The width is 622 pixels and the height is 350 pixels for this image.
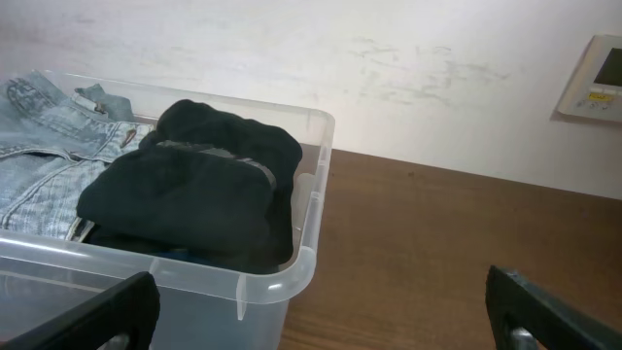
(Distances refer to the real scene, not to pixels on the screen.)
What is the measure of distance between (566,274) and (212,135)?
1.458 ft

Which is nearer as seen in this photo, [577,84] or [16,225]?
[16,225]

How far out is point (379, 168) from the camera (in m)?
0.582

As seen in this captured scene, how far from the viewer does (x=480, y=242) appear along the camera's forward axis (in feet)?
1.379

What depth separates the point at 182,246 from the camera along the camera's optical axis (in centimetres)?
18.7

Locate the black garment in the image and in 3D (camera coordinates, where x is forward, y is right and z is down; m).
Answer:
[195, 189], at (0.199, -0.071, 0.010)

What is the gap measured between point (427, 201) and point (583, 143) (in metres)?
0.331

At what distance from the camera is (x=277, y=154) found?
26.5cm

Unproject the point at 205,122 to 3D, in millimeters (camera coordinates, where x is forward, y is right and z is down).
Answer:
(268, -87, -44)

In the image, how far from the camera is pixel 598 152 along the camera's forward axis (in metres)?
0.567

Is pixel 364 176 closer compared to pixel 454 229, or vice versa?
pixel 454 229

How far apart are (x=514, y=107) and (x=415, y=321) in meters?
0.450

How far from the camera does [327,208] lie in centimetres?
44.6

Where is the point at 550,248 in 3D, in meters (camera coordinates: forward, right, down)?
(0.431, 0.334, 0.103)

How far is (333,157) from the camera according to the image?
0.596m

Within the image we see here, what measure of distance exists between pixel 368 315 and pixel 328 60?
432 mm

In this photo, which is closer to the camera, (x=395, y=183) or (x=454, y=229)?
(x=454, y=229)

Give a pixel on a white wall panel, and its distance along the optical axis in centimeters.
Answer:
(593,77), 50.9 centimeters

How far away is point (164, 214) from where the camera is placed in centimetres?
18.2

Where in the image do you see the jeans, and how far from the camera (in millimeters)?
(44, 156), 270 millimeters
